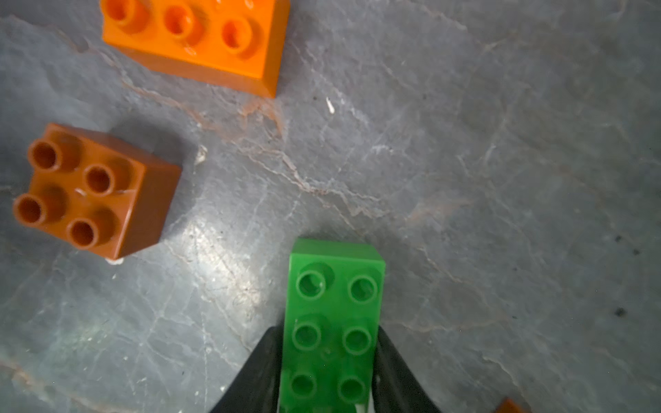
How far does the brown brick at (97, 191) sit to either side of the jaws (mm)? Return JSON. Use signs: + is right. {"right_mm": -68}
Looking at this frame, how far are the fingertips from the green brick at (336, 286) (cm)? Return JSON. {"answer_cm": 3.2}
